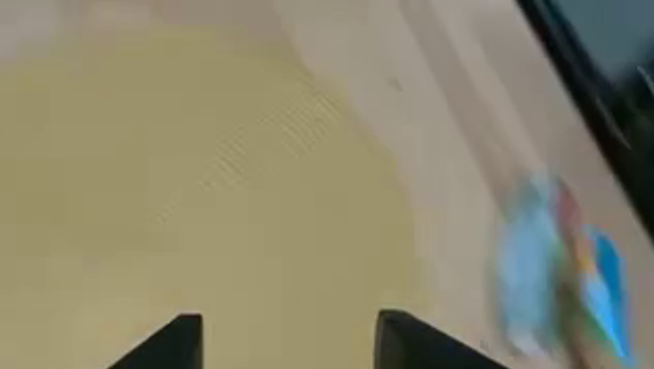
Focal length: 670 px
Prompt: Tell me how far into the scene pixel column 230, row 305 sits, measured from the camera. Report lengths in inches.
Response: 17.1 inches

Prompt: Pixel column 532, row 197 — depth? Report lengths in inches.
Response: 20.6 inches

Prompt: What distance separates pixel column 640, row 334 from the camera? Report lengths in inches.
Response: 19.1 inches

Prompt: Between pixel column 417, row 108 and pixel column 36, row 171, what's closest to the camera?
Response: pixel column 36, row 171

Prompt: How far is pixel column 638, row 218 from where the picture was taken? Report lengths in inches.
Response: 20.7 inches

Prompt: What distance separates pixel column 652, row 272 from the camera? Report lengths in inches.
Response: 20.0 inches

Prompt: how far is pixel column 532, row 197 from pixel column 652, row 272 in real life
Report lengths in inches.
Response: 3.7 inches

